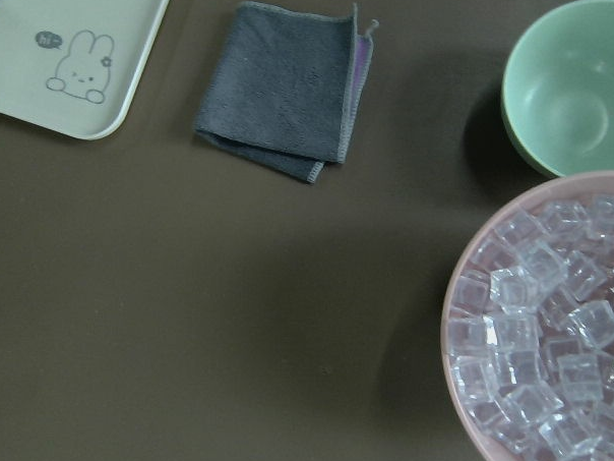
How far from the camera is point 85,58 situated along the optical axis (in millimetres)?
429

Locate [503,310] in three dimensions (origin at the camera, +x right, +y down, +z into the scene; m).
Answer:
(0.128, 0.052, 0.303)

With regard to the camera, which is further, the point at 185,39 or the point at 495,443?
the point at 185,39

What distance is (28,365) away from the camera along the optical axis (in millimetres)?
401

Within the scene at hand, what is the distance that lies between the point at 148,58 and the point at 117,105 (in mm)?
51

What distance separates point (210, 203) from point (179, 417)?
0.176m

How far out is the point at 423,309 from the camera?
1.203 ft

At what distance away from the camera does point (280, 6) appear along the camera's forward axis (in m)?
0.414

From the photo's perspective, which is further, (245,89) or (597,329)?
(245,89)

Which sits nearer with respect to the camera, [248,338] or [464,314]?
[464,314]

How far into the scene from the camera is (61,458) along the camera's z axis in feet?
1.272

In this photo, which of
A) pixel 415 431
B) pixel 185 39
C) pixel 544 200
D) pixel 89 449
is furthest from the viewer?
pixel 185 39

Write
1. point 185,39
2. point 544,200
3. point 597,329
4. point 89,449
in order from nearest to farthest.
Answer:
point 544,200 → point 597,329 → point 89,449 → point 185,39

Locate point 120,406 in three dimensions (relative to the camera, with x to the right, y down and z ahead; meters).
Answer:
(-0.152, 0.144, 0.387)

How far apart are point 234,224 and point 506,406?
0.242 m

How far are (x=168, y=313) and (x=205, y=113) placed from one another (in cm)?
16.9

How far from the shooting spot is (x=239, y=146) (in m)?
0.396

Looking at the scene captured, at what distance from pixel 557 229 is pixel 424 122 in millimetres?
141

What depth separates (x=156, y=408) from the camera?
38.4 centimetres

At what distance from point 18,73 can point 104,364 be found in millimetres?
277

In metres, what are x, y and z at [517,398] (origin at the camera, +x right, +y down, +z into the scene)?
(0.135, 0.107, 0.298)

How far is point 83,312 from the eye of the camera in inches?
15.79

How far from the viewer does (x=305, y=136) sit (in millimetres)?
388
